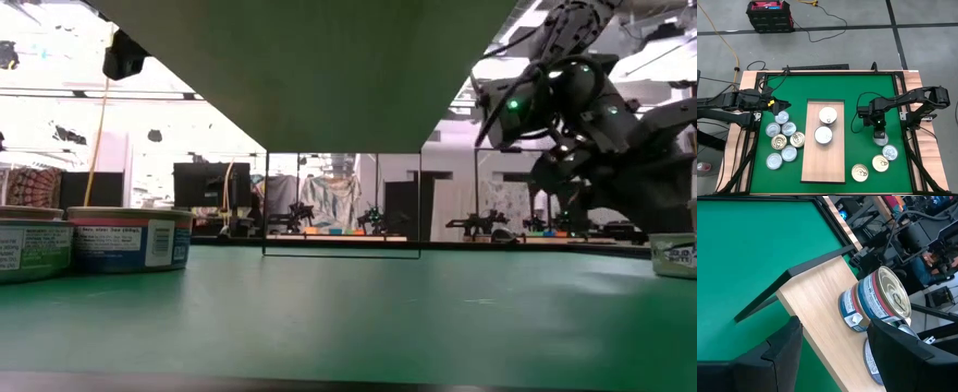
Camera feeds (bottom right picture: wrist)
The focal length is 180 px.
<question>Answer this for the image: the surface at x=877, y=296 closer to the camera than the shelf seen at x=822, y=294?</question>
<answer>yes</answer>
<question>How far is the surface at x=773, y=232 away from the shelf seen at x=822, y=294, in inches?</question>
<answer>around 12.5 in</answer>
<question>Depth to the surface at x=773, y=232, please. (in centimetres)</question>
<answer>around 50.3 cm</answer>
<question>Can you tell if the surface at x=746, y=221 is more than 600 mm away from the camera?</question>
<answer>no</answer>
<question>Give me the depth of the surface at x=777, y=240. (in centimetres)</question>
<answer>around 50.1 cm</answer>
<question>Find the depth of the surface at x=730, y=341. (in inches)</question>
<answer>around 11.9 in</answer>
